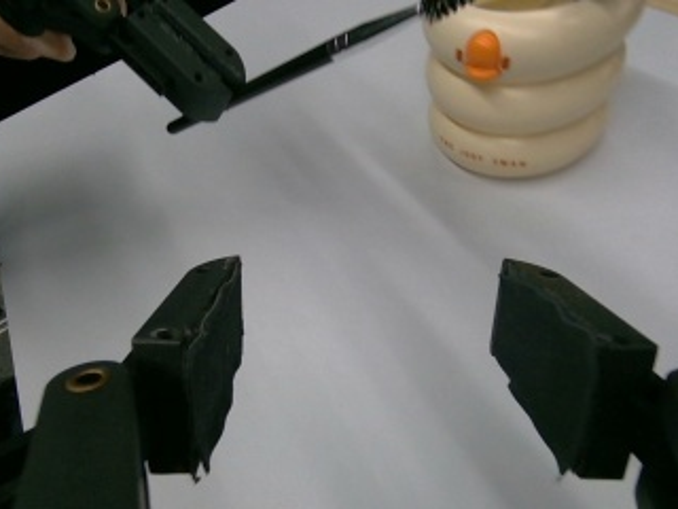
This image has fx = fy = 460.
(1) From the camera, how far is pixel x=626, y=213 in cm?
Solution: 25.1 cm
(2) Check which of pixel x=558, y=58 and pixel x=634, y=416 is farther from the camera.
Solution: pixel x=558, y=58
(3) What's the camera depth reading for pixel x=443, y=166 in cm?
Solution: 29.9 cm
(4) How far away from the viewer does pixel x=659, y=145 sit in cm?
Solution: 27.2 cm
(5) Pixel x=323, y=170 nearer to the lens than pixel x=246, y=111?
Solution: yes
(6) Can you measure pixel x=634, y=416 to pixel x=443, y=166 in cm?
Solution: 24.3 cm
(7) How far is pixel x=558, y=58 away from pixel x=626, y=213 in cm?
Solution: 9.6 cm
